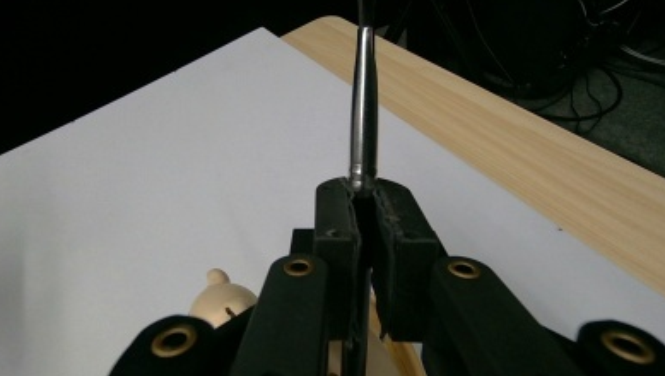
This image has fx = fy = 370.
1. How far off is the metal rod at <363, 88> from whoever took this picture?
10.8 centimeters
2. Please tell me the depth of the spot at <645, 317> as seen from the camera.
19.0 centimeters
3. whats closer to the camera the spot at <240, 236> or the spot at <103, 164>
The spot at <240, 236>
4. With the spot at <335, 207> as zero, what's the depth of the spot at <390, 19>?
115.9 centimeters
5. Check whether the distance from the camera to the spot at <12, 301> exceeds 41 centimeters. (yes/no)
No
